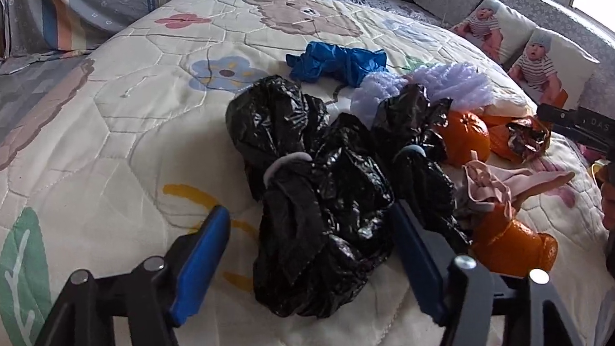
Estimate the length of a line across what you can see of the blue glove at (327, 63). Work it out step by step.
Real size ≈ 11.2 cm
Edges: (286, 59), (387, 69)
Size in the image = √((387 - 286)² + (69 - 59)²) = 101 px
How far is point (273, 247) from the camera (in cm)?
10.1
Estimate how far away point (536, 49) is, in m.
0.91
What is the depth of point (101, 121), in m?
0.17
